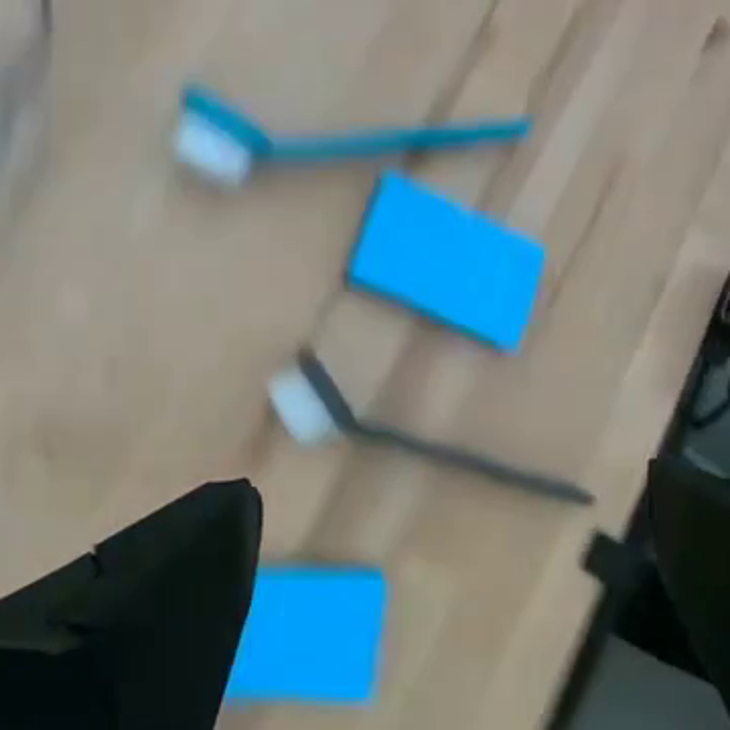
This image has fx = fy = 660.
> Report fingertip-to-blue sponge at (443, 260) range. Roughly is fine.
0.26 meters
